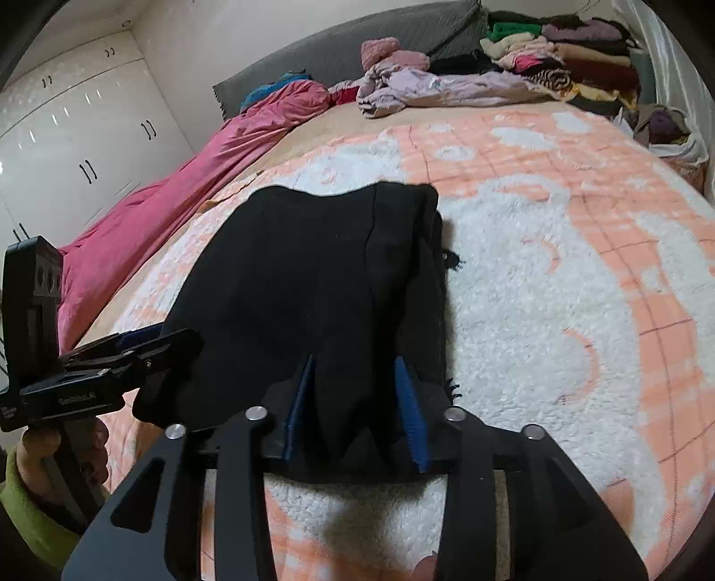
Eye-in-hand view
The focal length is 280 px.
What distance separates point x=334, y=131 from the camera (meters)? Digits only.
0.737

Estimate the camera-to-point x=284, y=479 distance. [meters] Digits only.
0.122

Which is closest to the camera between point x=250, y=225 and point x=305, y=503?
point x=305, y=503

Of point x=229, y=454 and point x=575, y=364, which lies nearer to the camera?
point x=229, y=454

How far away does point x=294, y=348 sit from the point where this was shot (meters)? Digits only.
0.123

